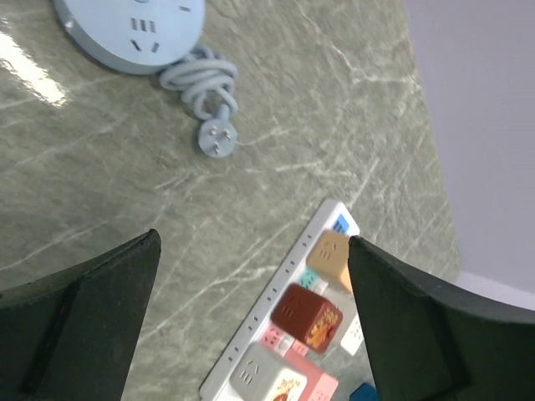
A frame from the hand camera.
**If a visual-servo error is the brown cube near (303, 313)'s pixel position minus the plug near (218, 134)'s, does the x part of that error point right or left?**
right

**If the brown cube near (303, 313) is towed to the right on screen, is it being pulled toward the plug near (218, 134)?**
no

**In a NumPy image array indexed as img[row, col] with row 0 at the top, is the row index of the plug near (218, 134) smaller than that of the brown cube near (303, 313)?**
yes

